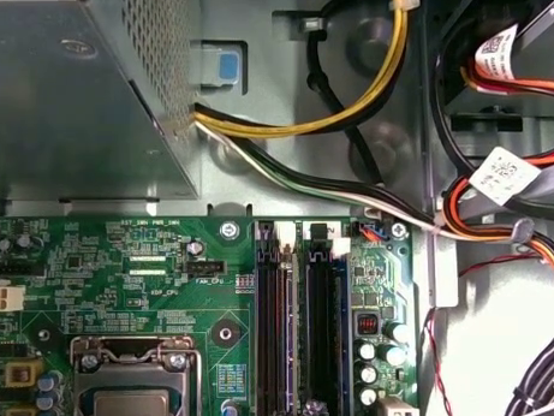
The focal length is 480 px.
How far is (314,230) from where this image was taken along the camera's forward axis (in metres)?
0.202

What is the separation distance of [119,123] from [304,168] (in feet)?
0.382

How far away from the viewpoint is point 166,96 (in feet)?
0.432

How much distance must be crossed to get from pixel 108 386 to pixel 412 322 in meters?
0.128

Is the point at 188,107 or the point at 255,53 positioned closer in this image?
the point at 188,107

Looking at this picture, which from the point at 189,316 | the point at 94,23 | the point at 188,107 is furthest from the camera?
the point at 189,316

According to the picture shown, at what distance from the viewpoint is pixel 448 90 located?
211 millimetres

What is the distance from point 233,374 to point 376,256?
79 mm

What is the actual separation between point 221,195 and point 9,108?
117mm

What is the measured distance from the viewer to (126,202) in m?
0.206

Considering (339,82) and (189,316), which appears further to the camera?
(339,82)

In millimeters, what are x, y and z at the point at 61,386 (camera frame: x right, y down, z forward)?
(-88, 73, 186)

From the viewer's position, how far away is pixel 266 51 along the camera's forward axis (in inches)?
9.02

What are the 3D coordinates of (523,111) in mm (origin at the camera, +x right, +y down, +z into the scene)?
(110, -43, 218)

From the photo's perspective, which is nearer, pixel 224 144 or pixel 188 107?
pixel 188 107

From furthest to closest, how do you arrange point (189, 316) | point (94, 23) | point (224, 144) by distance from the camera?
1. point (224, 144)
2. point (189, 316)
3. point (94, 23)

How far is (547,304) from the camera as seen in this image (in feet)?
0.725

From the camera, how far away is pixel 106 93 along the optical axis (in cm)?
9.7

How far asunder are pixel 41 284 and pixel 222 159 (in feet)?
0.309

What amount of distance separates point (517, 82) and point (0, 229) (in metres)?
0.203

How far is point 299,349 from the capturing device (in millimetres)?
193

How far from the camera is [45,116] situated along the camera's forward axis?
10.8cm

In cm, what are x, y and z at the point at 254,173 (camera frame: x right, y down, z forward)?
(-1.0, -1.5, 21.6)
